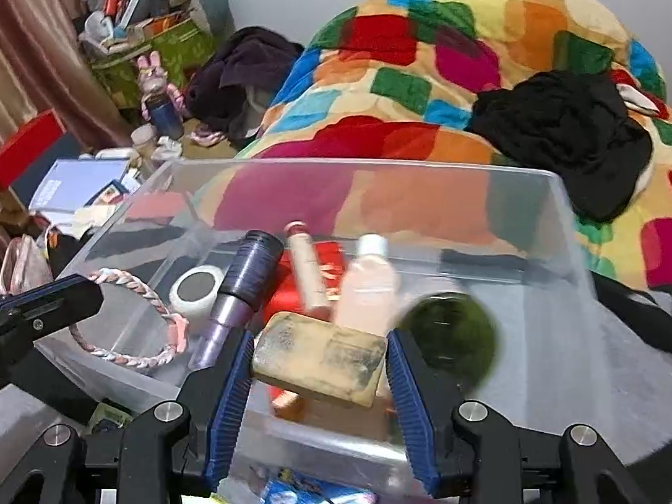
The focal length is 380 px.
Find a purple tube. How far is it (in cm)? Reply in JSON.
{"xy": [239, 289], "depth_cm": 21.2}
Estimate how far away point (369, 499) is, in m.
0.14
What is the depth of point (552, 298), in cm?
15.9
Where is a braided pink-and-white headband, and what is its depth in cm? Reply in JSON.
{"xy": [125, 322], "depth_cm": 22.4}
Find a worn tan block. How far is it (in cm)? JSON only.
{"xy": [320, 358], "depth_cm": 11.4}
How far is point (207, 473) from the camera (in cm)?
6.2
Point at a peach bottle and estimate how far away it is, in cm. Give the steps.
Position in the image: (367, 292)
Endpoints: (343, 276), (398, 290)
Span in pixels = √((398 - 343)² + (290 - 276)²) = 57 px
True span ≈ 3.1 cm
Depth = focal length × true span / span in pixels = 380 × 3.1 / 57 = 20.7 cm
